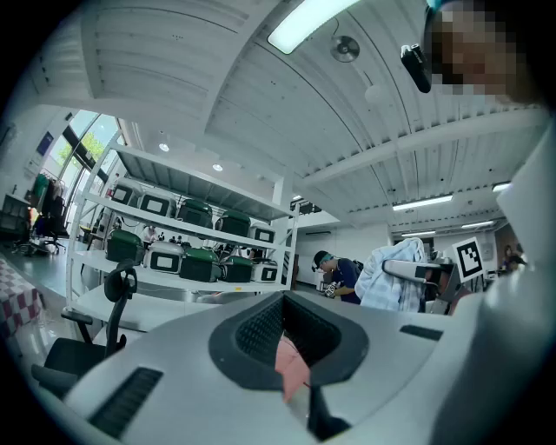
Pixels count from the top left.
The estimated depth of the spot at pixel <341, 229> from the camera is 4.56 m.
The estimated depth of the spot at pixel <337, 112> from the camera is 1.13 m.
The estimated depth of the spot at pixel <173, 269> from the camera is 0.87 m.
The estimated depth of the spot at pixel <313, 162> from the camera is 2.03 m.
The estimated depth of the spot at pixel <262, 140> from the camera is 1.71 m.
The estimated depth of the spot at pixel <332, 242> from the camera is 4.67 m.
